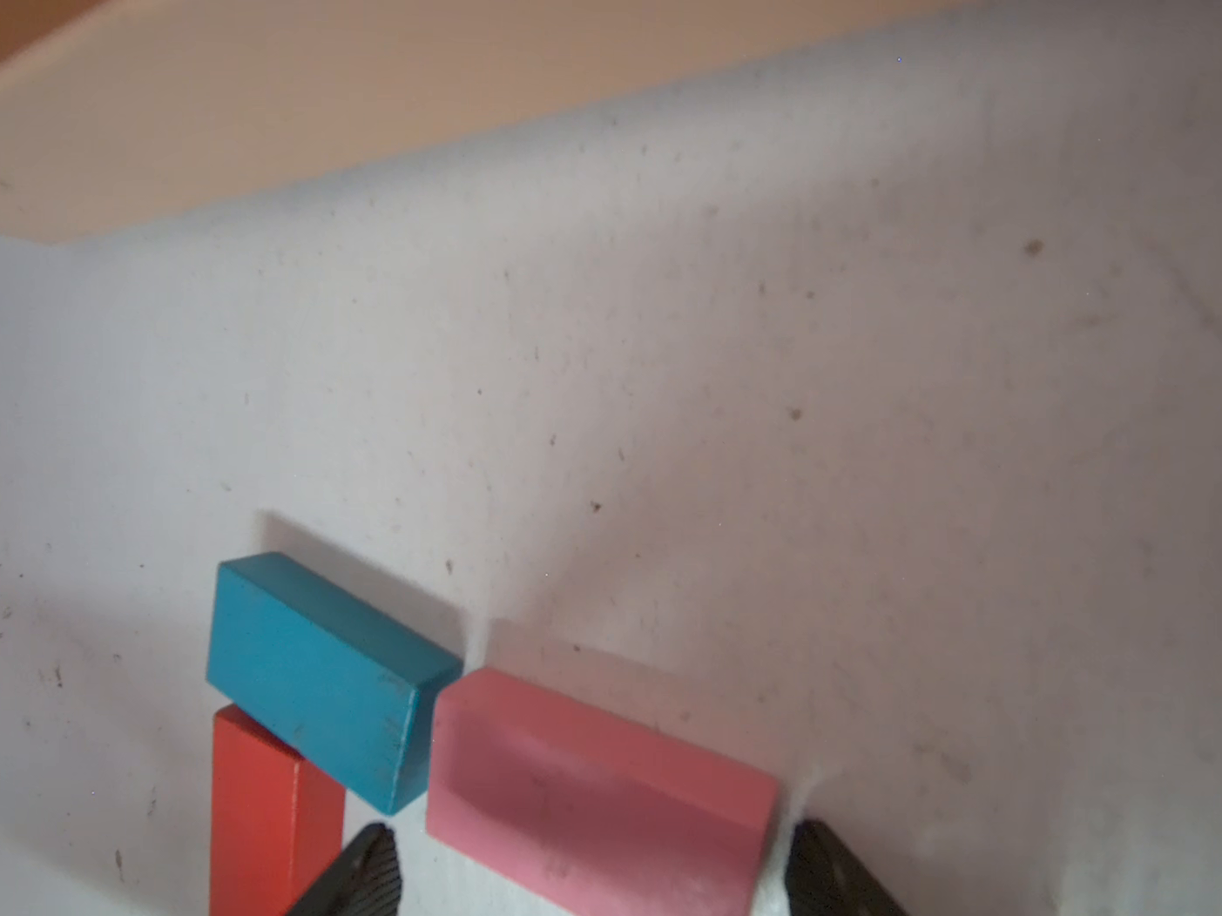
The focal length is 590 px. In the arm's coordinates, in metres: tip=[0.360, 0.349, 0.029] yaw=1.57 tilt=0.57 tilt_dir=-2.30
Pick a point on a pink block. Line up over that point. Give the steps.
Pink block: pixel (599, 815)
Going straight down, the gripper lands at: (613, 846)
Error right in the picture ≈ -0.002 m
Error up in the picture ≈ 0.004 m
Picture right, in the arm's axes = (cos(yaw), sin(yaw)) = (cos(1.57), sin(1.57)) = (0.001, 1.000)
Picture up, in the arm's axes = (-sin(yaw), cos(yaw)) = (-1.000, 0.001)
Move = error right · picture right + error up · picture up = -0.002 · (0.001, 1.000) + 0.004 · (-1.000, 0.001) = (-0.004, -0.002) m
New position = tip + move = (0.360, 0.349) + (-0.004, -0.002) = (0.356, 0.347) m
Distance to move = √((-0.004)² + (-0.002)²) = 0.004 m
Already lined up (within 0.02 m)? 0.004 < 0.02, so yes
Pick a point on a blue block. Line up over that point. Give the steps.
Blue block: pixel (314, 670)
Going straight down, the gripper lands at: (613, 846)
Error right in the picture ≈ -0.069 m
Error up in the picture ≈ 0.017 m
Picture right, in the arm's axes = (cos(yaw), sin(yaw)) = (cos(1.57), sin(1.57)) = (0.001, 1.000)
Picture up, in the arm's axes = (-sin(yaw), cos(yaw)) = (-1.000, 0.001)
Move = error right · picture right + error up · picture up = -0.069 · (0.001, 1.000) + 0.017 · (-1.000, 0.001) = (-0.017, -0.069) m
New position = tip + move = (0.360, 0.349) + (-0.017, -0.069) = (0.343, 0.280) m
Distance to move = √((-0.017)² + (-0.069)²) = 0.071 m
Already lined up (within 0.02 m)? 0.071 ≥ 0.02, so no
